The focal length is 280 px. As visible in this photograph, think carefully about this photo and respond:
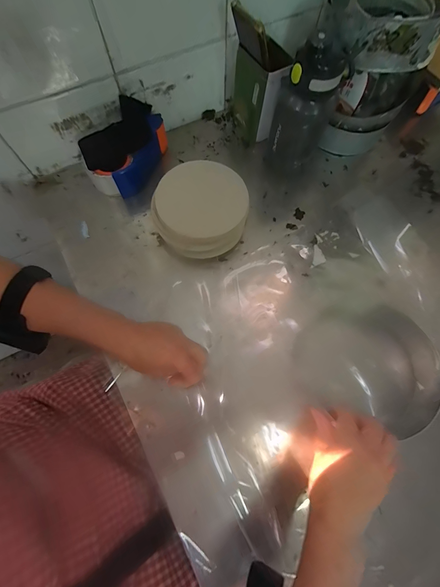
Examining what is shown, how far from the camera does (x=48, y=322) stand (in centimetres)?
31.2

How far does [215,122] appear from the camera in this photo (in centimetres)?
57.9

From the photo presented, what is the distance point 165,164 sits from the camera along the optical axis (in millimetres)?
528

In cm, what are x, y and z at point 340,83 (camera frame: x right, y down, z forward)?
(17.2, -30.2, 39.9)

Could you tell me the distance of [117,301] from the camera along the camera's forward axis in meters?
0.44

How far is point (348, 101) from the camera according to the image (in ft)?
1.60

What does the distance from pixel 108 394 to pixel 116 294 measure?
0.495 ft

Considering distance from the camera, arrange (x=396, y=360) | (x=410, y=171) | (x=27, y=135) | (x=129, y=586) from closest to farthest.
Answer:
1. (x=129, y=586)
2. (x=396, y=360)
3. (x=27, y=135)
4. (x=410, y=171)

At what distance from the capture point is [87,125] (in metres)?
0.48

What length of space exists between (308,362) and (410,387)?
0.454ft

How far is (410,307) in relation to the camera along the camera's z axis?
43.4cm

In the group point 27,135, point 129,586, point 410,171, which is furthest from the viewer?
point 410,171

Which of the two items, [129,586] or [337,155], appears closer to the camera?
[129,586]

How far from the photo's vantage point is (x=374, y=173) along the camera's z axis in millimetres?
542

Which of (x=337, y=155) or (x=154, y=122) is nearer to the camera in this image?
(x=154, y=122)

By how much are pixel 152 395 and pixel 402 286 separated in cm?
44.6

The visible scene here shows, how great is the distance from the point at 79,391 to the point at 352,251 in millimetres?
488

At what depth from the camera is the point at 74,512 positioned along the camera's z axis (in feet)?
0.98

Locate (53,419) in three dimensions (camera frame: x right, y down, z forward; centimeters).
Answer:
(-23.0, 17.3, 38.4)

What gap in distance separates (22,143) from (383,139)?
2.190 ft

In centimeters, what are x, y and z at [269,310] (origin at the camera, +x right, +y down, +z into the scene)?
(8.4, 2.9, 47.0)

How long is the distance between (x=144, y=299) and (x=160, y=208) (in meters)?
0.15

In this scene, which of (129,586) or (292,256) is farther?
(292,256)
